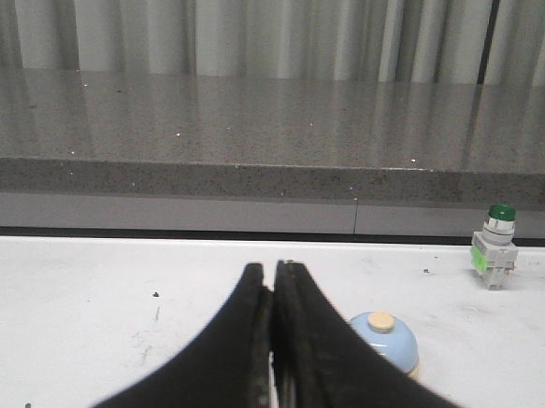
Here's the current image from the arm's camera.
Prompt: Which one is deeper in the image, the spot at (222, 278) or the spot at (166, 399)?
Response: spot at (222, 278)

Prompt: how far is the spot at (164, 70) from the spot at (20, 72) in real life
Use centimetres.
Response: 31.6

Prompt: The spot at (20, 72) is how far from the camera? Use centimetres.
Response: 103.7

Prompt: quick q: the spot at (164, 70) under 200 cm from the cam? Write 1 for yes and 0 for no.
Response: 1

Prompt: camera to the spot at (328, 153) distance pls
Use centimetres.
Response: 54.9

Prompt: Depth reading at the spot at (96, 220)? Use centimetres.
Response: 54.5

Prompt: The spot at (183, 165) is how far from the camera? Use centimetres.
Response: 50.5

